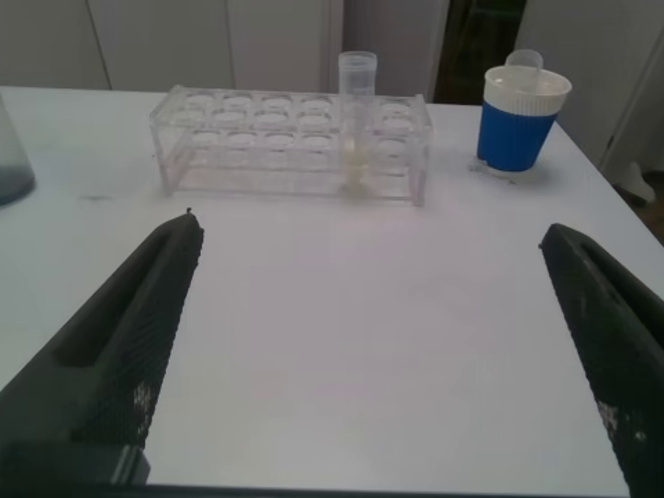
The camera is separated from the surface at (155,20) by 129 cm.
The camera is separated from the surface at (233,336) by 29 cm.
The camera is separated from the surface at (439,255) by 36 cm.
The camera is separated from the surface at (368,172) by 41 cm.
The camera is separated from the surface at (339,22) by 103 cm.
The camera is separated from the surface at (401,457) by 23 cm.
